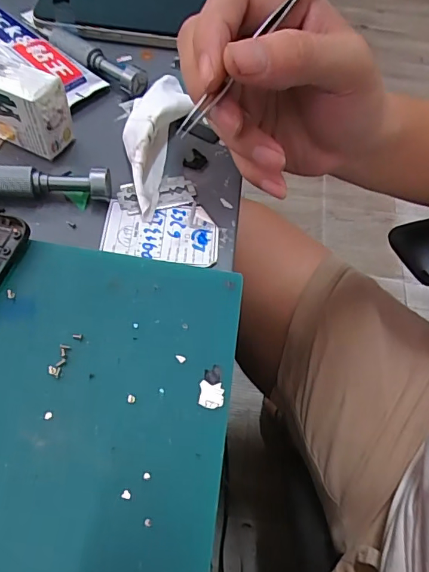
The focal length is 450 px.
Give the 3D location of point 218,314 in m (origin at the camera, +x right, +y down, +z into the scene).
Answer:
(0.002, 0.013, 0.194)

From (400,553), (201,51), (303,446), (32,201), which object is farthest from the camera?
(303,446)

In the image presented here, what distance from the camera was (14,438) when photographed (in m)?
0.159

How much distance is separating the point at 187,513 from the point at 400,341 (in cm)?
34.1

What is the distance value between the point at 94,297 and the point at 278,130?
15.1cm

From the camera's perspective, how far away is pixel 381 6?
72.87 inches

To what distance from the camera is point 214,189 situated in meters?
0.255

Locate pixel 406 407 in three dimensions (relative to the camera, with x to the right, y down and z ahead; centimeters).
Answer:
(17.8, 11.3, 41.6)

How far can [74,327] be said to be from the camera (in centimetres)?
18.4

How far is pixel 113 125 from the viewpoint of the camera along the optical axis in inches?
11.00

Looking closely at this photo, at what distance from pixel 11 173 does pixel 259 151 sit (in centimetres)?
12.8

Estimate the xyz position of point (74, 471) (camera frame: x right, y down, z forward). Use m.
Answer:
(-0.049, 0.065, 0.154)

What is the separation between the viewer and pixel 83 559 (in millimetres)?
141

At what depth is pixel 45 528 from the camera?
0.475 feet

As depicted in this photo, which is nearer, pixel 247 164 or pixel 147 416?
pixel 147 416

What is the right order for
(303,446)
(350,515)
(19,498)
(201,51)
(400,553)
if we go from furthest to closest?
(303,446), (350,515), (400,553), (201,51), (19,498)

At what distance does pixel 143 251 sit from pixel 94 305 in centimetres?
4.8

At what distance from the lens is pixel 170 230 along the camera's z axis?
0.780ft

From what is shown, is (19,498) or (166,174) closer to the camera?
(19,498)

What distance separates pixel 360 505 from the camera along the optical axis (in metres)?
0.410

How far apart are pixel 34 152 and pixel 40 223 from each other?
5.1cm

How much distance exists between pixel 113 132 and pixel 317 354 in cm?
28.6

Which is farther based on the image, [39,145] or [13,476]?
[39,145]
